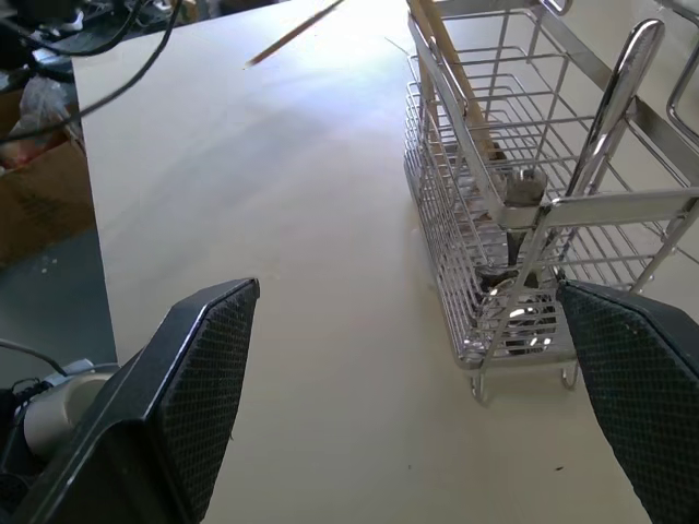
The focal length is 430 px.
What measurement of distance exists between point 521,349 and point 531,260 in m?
0.098

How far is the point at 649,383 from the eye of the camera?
0.070 m

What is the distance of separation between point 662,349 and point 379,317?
0.752ft

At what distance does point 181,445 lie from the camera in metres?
0.062

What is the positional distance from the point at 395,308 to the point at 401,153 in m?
0.180

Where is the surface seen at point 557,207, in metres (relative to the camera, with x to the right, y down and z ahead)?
(0.074, -0.019, 0.149)

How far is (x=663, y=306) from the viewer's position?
0.250 ft

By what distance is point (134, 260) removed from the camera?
1.142 feet

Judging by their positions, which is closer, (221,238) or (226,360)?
(226,360)

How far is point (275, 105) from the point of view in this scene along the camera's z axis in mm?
484

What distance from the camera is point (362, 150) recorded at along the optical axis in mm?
419

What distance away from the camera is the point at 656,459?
2.69 inches

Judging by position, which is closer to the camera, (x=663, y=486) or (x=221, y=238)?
(x=663, y=486)

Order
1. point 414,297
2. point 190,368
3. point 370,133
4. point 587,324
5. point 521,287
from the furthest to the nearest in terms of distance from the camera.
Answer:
point 370,133 → point 414,297 → point 521,287 → point 587,324 → point 190,368

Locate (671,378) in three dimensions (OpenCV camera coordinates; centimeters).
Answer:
(5.0, 1.8, 6.5)

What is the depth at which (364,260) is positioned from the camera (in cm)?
32.8

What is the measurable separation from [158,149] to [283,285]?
240 mm
